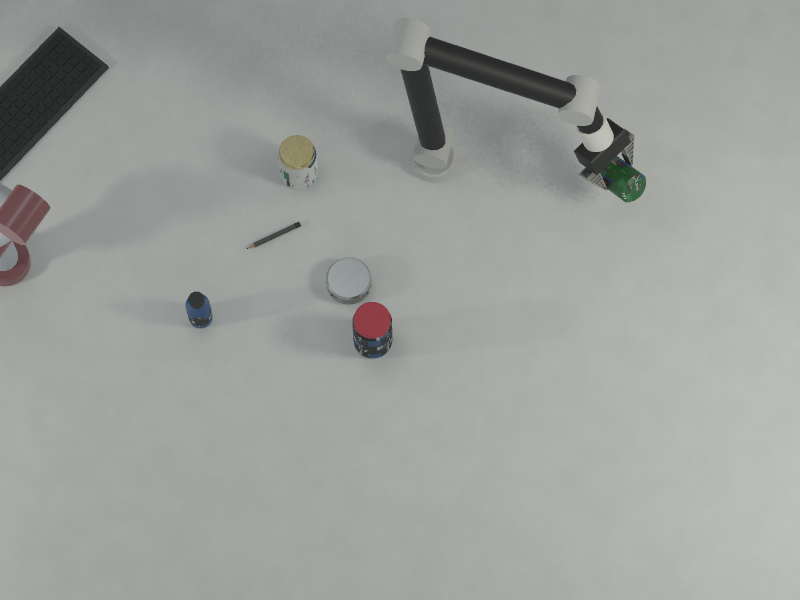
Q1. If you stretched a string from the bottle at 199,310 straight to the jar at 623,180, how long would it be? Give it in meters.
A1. 0.81 metres

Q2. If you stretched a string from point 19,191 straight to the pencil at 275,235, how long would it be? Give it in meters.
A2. 0.61 metres

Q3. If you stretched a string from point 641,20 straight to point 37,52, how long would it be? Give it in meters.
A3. 1.18 metres

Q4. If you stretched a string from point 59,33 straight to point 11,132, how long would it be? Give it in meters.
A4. 0.22 metres

